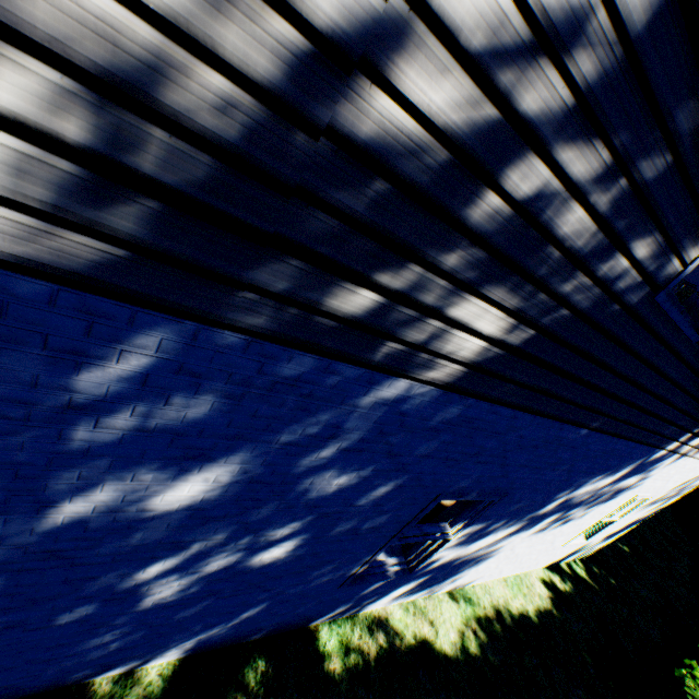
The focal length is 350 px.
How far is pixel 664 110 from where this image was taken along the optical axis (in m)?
1.23

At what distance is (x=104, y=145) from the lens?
31.1 inches

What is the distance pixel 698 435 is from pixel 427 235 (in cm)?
553

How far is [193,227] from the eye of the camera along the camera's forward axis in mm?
959

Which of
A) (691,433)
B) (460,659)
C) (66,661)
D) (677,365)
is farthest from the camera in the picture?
(460,659)

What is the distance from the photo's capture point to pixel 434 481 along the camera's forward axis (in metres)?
2.58

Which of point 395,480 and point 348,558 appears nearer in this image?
point 395,480

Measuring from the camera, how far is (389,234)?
1174mm

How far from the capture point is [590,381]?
7.93 ft

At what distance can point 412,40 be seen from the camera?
0.86 meters

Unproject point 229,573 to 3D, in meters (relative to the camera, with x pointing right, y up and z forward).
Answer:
(-0.82, -1.55, 2.41)

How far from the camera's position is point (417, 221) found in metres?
1.18

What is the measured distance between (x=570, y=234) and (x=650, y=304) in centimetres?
103

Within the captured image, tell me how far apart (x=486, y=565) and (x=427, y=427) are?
14.4 feet

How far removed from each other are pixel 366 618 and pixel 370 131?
521 centimetres

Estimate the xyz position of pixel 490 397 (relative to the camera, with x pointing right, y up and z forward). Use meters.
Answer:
(0.84, -0.28, 2.09)

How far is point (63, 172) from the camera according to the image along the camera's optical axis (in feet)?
2.61

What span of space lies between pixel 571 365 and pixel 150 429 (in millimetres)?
2320

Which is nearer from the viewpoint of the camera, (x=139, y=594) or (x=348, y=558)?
(x=139, y=594)

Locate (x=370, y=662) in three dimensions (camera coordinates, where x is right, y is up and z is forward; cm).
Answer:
(24, -357, 399)

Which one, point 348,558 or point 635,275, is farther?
point 348,558

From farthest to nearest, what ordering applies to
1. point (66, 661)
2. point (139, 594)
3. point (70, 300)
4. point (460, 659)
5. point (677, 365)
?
point (460, 659)
point (677, 365)
point (66, 661)
point (139, 594)
point (70, 300)

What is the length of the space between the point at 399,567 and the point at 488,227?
3848mm
